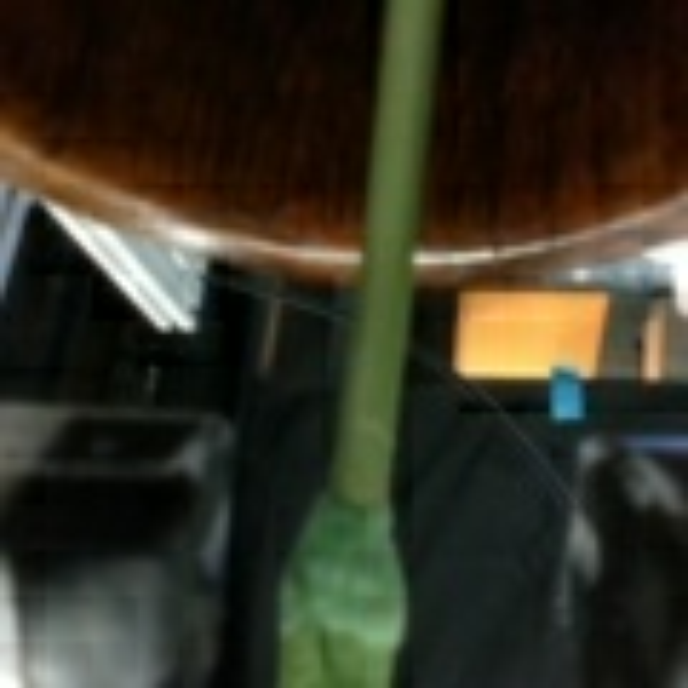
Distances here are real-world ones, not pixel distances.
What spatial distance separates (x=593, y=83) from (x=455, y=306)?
2270 millimetres

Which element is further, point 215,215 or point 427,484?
point 427,484

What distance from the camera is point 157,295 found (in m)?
0.526

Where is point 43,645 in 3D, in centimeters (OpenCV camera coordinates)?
(-42.1, 35.1, 113.0)

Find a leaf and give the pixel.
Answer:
(341, 593)

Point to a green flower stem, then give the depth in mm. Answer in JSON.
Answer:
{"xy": [387, 289], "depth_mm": 66}

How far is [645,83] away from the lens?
8.1cm

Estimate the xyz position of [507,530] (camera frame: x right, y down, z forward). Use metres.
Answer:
(0.174, 0.204, 1.115)

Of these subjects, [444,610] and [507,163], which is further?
[444,610]

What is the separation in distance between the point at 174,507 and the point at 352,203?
1.052 metres

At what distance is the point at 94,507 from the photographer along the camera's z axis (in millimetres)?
1438

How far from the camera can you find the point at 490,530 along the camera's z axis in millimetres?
1118

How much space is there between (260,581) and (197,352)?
1.027 ft

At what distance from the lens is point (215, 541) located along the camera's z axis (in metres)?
1.124

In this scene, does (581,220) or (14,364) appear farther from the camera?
(14,364)

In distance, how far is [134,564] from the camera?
3.479 feet

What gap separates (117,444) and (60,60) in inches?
56.50

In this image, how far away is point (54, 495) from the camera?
1.424m

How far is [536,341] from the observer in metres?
2.297
